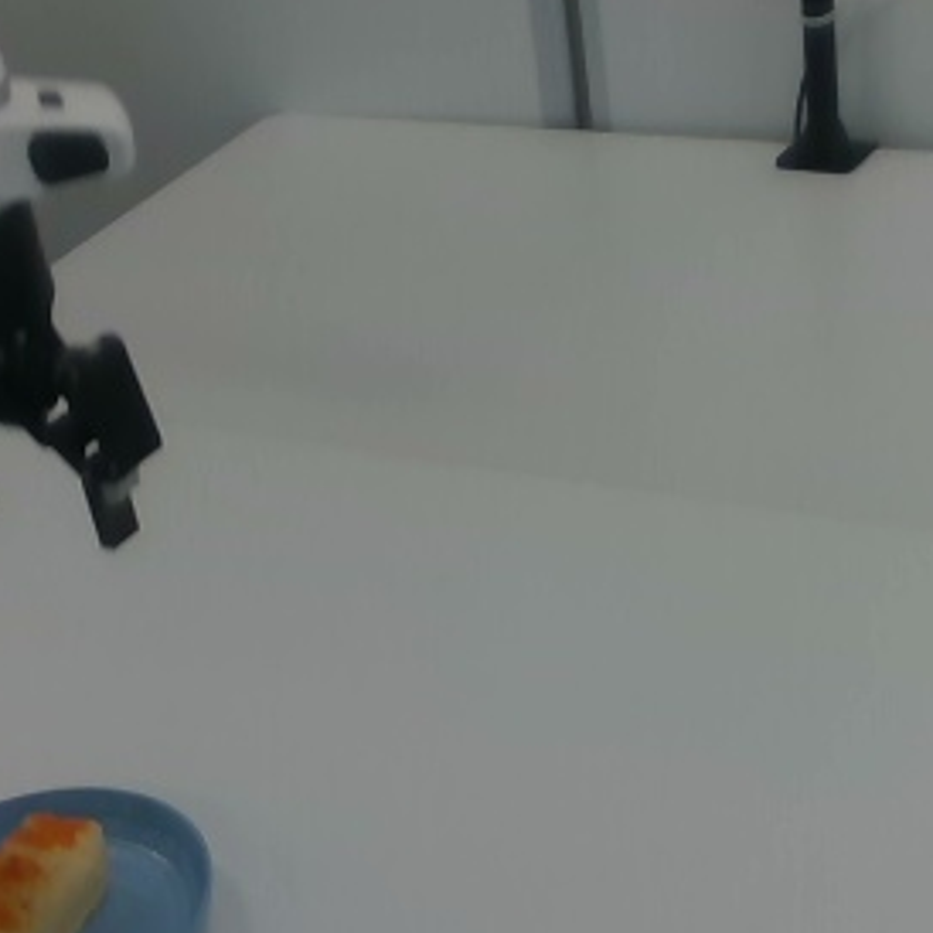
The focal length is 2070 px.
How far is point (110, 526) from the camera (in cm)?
95.0
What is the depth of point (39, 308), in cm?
90.6
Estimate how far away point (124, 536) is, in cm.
95.0
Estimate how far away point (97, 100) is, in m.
0.883
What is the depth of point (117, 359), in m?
0.908
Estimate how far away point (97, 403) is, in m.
0.900
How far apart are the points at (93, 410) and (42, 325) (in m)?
0.045
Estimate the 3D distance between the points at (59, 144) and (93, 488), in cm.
15.7
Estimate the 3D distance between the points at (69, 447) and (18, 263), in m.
0.085
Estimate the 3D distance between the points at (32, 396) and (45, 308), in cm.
4.0
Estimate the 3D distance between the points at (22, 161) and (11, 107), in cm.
2.3
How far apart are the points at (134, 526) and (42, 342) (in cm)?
9.7
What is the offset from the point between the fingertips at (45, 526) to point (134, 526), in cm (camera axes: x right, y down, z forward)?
4.8, 0.1, -3.0
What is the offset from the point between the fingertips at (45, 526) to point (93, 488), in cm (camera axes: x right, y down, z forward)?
3.3, -1.6, -4.9
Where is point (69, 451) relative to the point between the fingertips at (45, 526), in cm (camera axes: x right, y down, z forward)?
2.4, -3.2, -5.8
